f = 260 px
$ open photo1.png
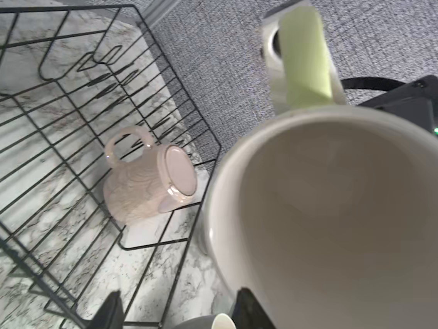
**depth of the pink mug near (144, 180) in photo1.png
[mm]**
Approx. 332 millimetres.

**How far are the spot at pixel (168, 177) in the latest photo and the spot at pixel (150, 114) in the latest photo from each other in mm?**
Approx. 262 millimetres.

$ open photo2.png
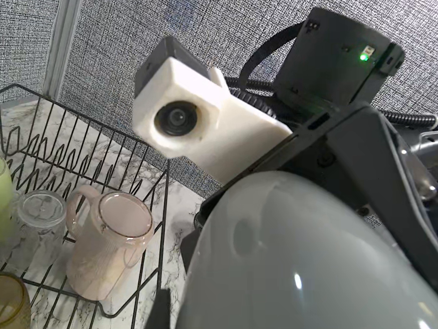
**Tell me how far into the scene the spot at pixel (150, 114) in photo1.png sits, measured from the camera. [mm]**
Approx. 544 millimetres.

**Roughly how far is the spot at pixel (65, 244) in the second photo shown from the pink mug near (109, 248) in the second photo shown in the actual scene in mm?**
Approx. 155 millimetres.

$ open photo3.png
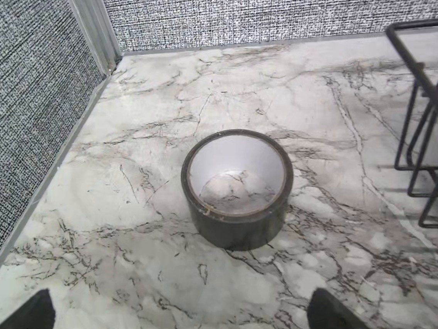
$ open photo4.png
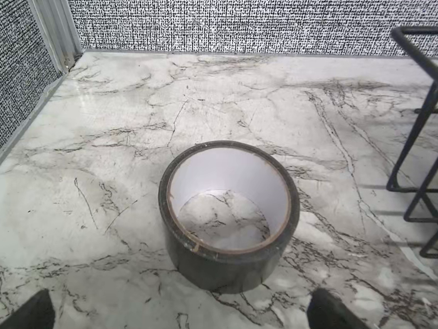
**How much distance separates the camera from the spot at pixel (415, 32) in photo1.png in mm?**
Approx. 611 millimetres.

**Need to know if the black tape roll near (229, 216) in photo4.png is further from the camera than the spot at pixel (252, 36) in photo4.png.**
No.

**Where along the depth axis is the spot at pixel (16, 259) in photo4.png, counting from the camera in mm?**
Approx. 183 millimetres.

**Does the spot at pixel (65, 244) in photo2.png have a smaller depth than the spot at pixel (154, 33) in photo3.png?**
Yes.

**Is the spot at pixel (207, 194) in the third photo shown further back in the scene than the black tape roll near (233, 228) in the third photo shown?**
Yes.

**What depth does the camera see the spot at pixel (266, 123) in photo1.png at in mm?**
Approx. 82 millimetres.

